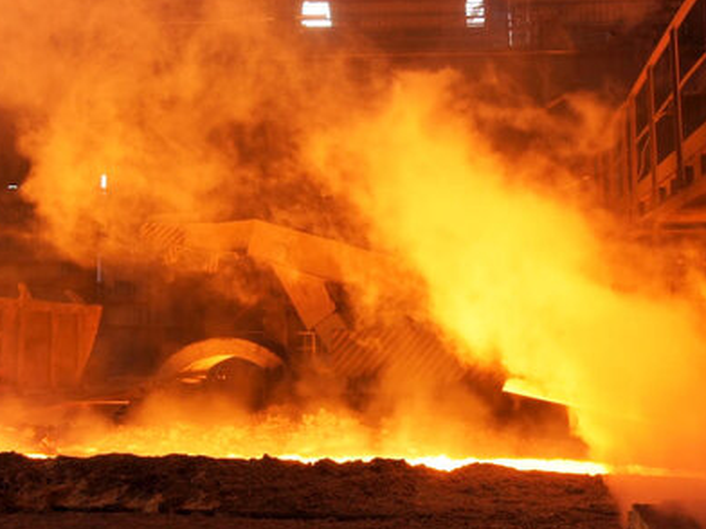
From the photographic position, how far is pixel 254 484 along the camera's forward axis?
445cm

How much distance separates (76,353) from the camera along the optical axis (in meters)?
9.23

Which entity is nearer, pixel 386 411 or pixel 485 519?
pixel 485 519

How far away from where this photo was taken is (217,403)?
7.66 m

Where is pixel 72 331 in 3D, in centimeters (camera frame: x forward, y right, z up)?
(917, -347, -84)

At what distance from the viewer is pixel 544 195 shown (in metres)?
8.24

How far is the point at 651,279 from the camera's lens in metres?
6.49

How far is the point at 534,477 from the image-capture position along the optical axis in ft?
14.8

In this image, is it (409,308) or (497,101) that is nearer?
(409,308)

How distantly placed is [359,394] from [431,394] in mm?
795

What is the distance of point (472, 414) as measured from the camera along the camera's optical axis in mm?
7387

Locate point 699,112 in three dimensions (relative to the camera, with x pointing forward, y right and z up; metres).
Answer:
(5.20, 2.66, 1.17)

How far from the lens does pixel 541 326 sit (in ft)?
24.9

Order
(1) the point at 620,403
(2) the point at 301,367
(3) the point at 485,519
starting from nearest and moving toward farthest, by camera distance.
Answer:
(3) the point at 485,519, (1) the point at 620,403, (2) the point at 301,367

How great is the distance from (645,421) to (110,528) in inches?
177

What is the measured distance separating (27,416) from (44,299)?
2.13 metres

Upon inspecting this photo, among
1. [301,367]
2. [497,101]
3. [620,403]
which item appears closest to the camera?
[620,403]

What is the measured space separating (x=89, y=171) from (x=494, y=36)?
646 cm

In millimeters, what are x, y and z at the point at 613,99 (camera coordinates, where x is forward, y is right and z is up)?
(9596, 3640, 2307)

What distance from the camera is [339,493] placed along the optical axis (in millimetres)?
4296

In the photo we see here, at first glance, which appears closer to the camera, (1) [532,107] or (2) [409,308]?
(2) [409,308]

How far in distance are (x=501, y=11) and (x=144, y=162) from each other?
6.23 metres

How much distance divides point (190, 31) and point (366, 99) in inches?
99.6
